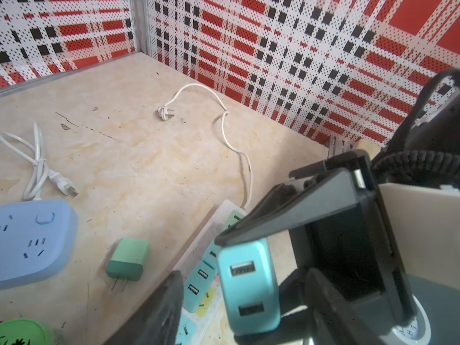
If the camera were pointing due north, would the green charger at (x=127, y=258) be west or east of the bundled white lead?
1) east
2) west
1)
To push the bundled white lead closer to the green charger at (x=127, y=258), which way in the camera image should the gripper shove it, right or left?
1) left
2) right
2)
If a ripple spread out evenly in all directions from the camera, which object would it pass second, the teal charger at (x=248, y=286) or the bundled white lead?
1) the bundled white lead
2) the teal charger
1)
